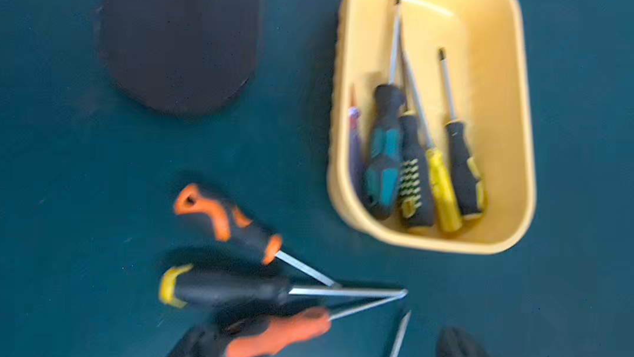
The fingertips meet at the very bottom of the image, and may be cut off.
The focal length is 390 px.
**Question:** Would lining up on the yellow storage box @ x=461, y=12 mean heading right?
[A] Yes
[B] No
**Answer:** [A]

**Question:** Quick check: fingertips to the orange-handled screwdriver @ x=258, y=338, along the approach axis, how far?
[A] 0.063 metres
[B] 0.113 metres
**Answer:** [B]

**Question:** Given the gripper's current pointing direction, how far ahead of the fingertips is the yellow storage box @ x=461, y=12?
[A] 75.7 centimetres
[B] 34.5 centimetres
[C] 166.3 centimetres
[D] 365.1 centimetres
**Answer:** [B]

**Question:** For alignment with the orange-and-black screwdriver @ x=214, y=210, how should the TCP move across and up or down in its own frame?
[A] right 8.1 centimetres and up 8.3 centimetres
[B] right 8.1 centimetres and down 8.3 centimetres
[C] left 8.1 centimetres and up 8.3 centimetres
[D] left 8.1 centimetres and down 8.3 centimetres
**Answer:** [D]

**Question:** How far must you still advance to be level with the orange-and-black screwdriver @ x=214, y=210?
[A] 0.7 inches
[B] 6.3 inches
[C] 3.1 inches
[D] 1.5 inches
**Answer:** [B]

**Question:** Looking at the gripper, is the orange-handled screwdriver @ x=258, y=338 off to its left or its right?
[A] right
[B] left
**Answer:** [B]

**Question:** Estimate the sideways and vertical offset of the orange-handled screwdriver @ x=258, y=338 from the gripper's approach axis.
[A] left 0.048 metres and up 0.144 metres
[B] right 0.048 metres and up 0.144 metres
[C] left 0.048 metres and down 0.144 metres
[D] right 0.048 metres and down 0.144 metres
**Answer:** [C]

